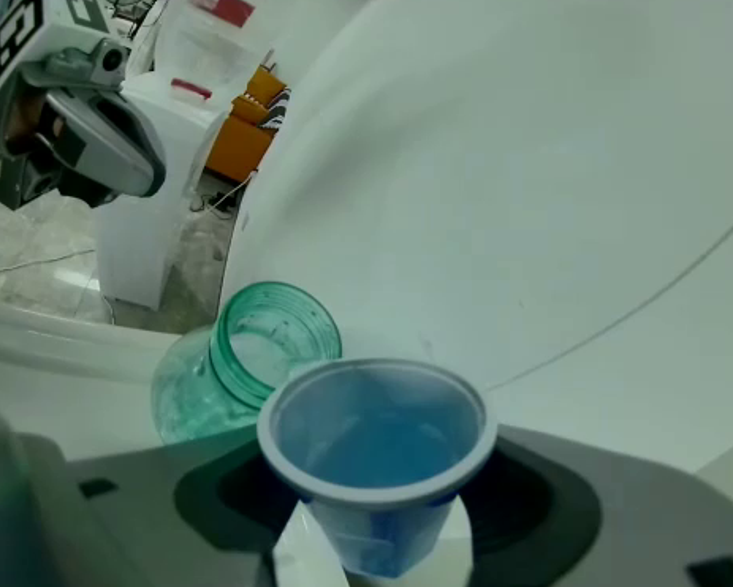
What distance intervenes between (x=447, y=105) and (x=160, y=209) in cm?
80.1

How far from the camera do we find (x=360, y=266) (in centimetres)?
27.9

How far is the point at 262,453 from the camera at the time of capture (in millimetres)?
60

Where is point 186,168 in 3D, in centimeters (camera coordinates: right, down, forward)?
(-48.2, -33.7, 51.3)

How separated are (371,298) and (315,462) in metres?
0.176

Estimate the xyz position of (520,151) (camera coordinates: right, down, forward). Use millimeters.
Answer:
(128, -121, 163)

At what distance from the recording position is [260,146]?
1.353 metres

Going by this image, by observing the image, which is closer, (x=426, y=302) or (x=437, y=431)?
(x=437, y=431)

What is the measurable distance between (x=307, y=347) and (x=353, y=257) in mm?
181

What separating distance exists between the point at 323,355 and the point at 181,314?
50.39 inches

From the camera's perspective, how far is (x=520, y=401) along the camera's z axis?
0.122m

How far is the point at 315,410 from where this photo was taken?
9.3 cm

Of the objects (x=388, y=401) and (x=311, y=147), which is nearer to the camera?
(x=388, y=401)

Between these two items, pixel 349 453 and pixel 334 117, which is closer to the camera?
pixel 349 453

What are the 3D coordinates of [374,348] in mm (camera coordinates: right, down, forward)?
(8, 54, 227)

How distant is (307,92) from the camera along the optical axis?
110.4 centimetres

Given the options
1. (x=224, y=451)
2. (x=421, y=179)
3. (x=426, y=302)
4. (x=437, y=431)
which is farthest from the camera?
(x=421, y=179)

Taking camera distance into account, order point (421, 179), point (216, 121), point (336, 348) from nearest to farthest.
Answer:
point (336, 348) < point (421, 179) < point (216, 121)

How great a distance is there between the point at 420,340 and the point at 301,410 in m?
0.125

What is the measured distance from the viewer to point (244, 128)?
1255mm

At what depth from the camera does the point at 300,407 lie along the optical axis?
87mm

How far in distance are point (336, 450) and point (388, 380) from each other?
0.136 feet

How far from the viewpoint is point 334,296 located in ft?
0.987
